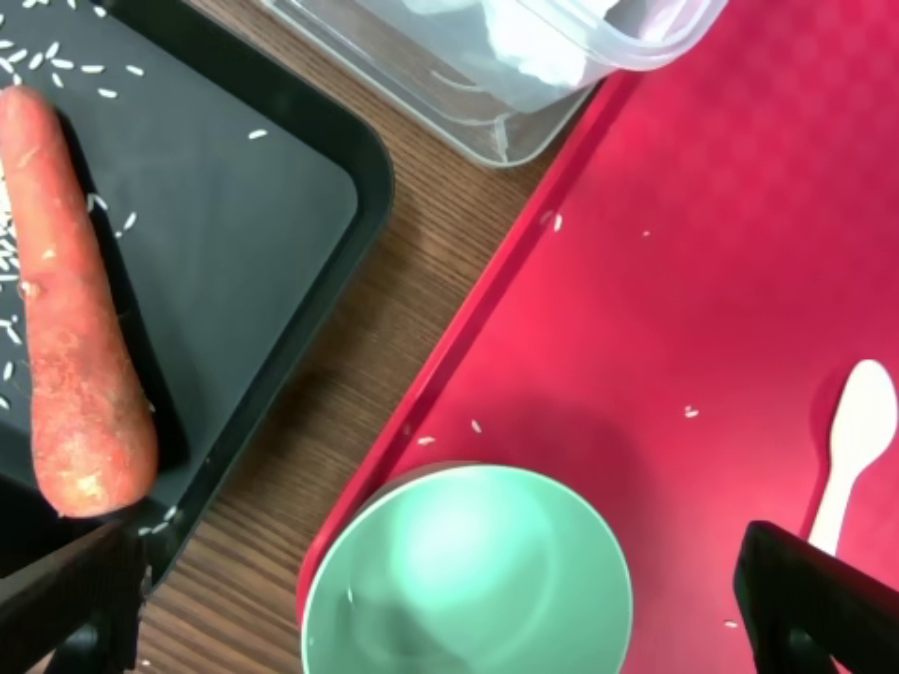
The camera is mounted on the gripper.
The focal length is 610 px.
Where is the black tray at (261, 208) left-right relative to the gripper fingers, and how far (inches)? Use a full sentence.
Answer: The horizontal offset in the image from the tool tip to the black tray at (261, 208) is 2.8 in to the left.
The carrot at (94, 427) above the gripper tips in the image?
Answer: Yes.
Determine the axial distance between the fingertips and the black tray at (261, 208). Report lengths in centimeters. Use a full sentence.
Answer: The black tray at (261, 208) lies ahead of the gripper tips, along the gripper axis, by 16.2 cm.
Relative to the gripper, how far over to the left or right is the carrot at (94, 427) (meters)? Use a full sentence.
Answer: To line the gripper up with the carrot at (94, 427), it needs to move 0.115 m to the left.
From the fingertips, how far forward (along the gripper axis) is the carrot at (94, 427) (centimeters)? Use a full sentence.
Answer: Along the gripper's pointing direction, the carrot at (94, 427) lies ahead of the fingertips by 9.5 cm.
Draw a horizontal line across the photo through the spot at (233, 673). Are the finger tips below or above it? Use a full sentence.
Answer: The finger tips appear above the spot at (233, 673) in the photo.
